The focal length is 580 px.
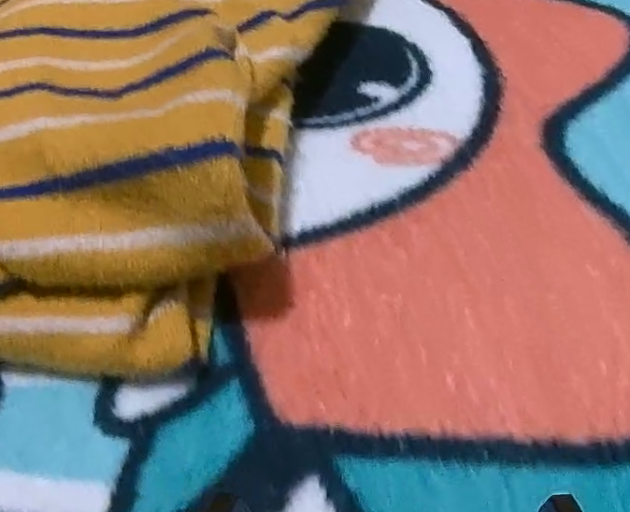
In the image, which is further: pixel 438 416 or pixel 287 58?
pixel 287 58

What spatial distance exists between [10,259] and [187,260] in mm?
59

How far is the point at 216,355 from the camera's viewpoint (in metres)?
0.17

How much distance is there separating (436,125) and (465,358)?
0.10 m

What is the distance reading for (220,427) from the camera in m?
0.16

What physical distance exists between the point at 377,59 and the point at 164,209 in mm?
140

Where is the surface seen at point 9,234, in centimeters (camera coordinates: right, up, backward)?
(-9.4, 1.0, -16.0)

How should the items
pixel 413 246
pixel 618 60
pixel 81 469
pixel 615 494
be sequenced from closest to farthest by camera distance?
pixel 615 494
pixel 81 469
pixel 413 246
pixel 618 60

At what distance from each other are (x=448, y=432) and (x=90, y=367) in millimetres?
107

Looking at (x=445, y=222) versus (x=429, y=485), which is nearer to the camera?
(x=429, y=485)

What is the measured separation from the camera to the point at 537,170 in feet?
0.64

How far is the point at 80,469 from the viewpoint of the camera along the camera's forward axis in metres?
0.15

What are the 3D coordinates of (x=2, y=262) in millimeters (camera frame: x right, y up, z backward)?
(-97, 2, -160)

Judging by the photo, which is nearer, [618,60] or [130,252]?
[130,252]

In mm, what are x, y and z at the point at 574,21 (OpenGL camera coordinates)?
(124, 123, -252)

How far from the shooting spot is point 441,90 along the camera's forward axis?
0.23 meters

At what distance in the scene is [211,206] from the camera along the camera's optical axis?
0.14m

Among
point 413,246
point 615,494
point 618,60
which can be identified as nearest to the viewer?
point 615,494

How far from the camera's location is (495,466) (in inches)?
5.37

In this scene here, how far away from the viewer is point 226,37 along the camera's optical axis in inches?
6.96

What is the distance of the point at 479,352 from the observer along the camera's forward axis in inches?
6.19

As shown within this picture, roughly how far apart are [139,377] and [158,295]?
0.087 ft

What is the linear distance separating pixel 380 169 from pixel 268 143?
0.04 metres
